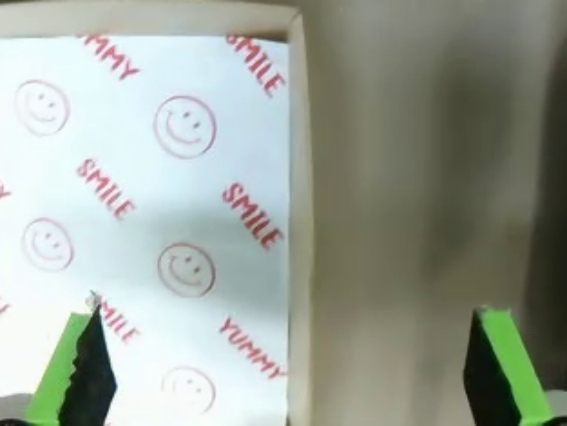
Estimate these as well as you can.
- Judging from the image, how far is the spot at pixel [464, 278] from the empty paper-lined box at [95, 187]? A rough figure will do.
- My estimate is 11 cm.
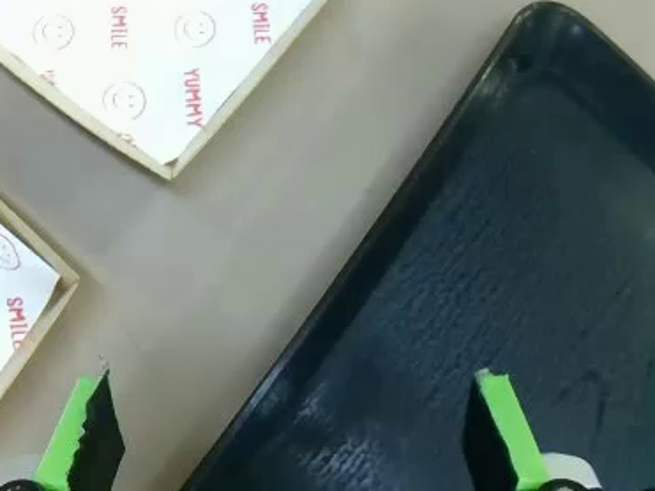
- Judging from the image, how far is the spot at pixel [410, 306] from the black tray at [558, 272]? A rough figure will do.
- My estimate is 7 cm.
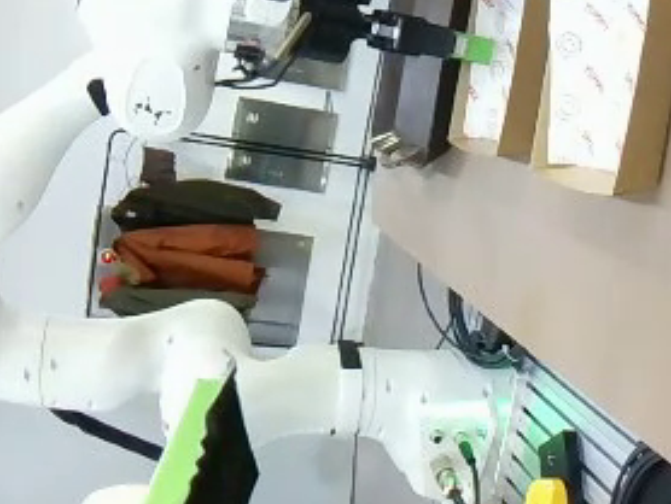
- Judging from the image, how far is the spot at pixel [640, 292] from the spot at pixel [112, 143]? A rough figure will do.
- My estimate is 377 cm.
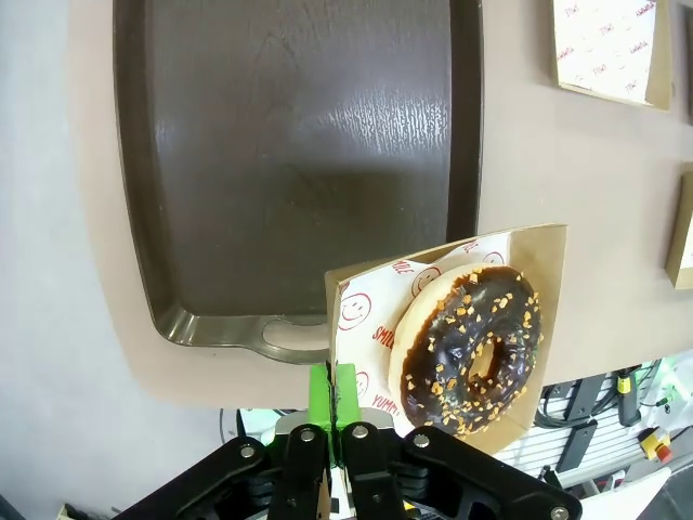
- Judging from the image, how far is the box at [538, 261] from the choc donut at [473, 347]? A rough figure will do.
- My estimate is 6 cm.
